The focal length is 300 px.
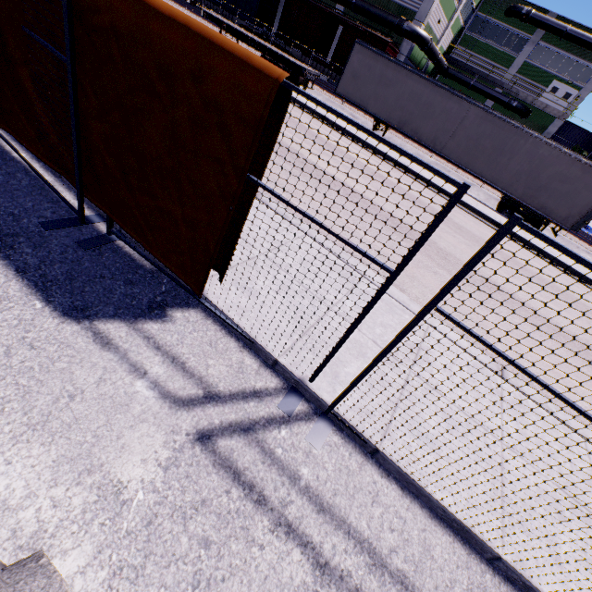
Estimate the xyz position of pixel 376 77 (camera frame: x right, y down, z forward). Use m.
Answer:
(4.68, -12.64, 17.11)

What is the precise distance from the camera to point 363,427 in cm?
283

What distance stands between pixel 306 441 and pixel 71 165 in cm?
375

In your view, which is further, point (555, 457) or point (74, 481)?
point (555, 457)

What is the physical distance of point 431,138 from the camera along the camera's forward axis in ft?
54.9

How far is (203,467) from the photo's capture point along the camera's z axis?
2.21m

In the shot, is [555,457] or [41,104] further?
[555,457]

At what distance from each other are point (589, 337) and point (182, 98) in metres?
10.8

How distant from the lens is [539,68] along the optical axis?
34.8 metres

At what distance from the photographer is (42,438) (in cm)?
196

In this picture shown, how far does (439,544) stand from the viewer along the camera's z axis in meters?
2.48

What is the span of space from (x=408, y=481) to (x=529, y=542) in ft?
3.91

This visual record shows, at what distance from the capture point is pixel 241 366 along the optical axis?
116 inches

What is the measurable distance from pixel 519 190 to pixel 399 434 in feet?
58.3

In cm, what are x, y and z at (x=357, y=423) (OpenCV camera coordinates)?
(59, 122, 283)

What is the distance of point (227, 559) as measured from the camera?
1.90 m

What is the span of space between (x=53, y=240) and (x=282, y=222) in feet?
10.4

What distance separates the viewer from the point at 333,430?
2844mm

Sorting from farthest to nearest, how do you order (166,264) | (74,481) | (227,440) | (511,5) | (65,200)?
(511,5)
(65,200)
(166,264)
(227,440)
(74,481)

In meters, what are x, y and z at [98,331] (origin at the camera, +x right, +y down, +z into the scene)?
(-1.75, 0.32, 2.63)

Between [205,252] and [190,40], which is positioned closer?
[190,40]

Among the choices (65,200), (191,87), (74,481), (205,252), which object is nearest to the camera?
(74,481)

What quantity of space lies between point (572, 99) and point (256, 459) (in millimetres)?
51476
